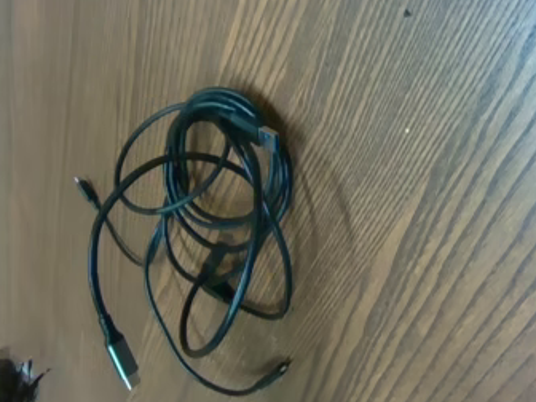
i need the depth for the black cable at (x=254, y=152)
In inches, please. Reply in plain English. It's roughly 13 in from the lens.
